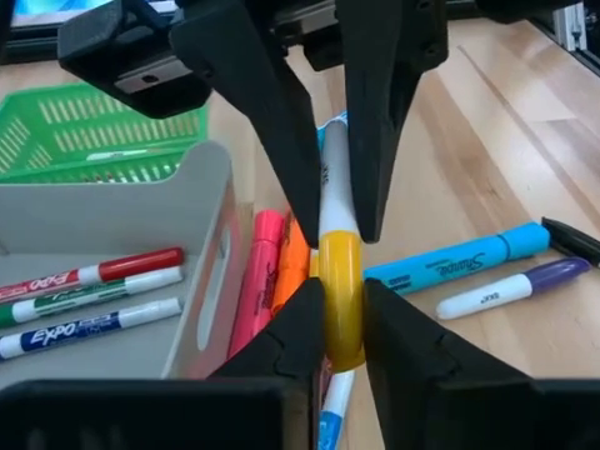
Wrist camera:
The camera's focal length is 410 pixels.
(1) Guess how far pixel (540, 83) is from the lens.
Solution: The depth is 14.6 inches.
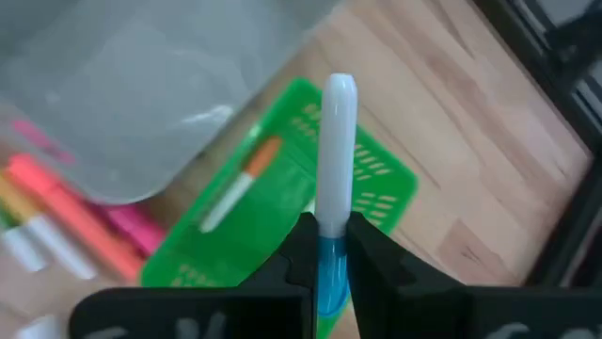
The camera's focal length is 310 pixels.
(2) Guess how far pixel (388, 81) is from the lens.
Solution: The depth is 10.8 inches.
